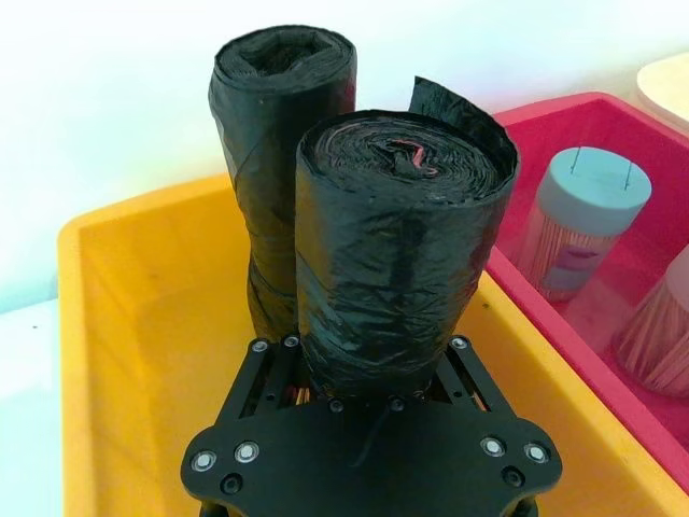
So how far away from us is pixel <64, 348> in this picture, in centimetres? 16.9 centimetres
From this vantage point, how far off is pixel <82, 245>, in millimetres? 213 millimetres
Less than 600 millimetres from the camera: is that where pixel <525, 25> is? yes
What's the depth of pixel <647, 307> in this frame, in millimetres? 217 millimetres
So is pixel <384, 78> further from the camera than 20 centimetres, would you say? yes
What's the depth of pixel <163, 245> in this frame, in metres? 0.246 metres
